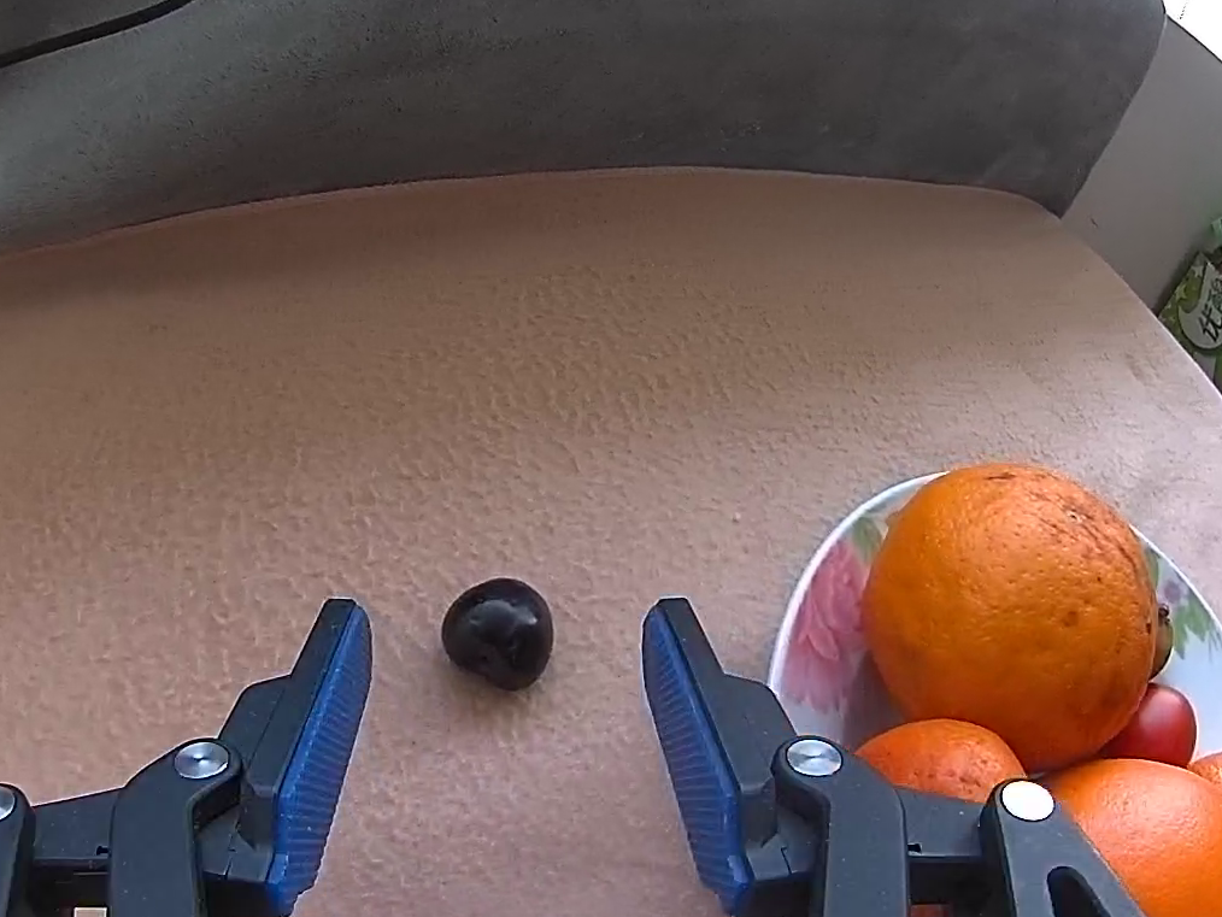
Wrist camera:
**Question:** Estimate, in the real 3D scene, the distance from the plate seen at (826, 683) to the dark fruit seen at (498, 629).
(A) 0.130 metres (B) 0.040 metres (C) 0.072 metres
**Answer:** C

**Question:** Can you tell how far the plate seen at (826, 683) is from the camera?
(A) 0.252 metres (B) 0.142 metres
**Answer:** B

**Question:** Find the true width of the dark fruit seen at (498, 629).
(A) 0.023 metres (B) 0.072 metres (C) 0.034 metres (D) 0.050 metres
**Answer:** A

**Question:** Find the distance between the orange seen at (1006, 597) and the camera.
(A) 0.172 metres (B) 0.109 metres
**Answer:** B

